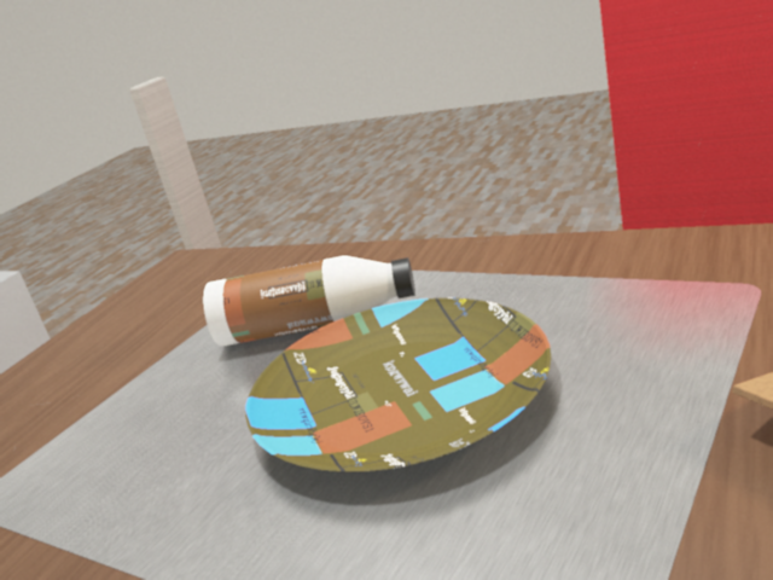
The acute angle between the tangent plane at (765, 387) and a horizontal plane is 14°.
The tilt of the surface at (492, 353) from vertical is 70°.
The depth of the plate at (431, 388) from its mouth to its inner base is 1.6 cm.
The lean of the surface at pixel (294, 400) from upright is 68°.
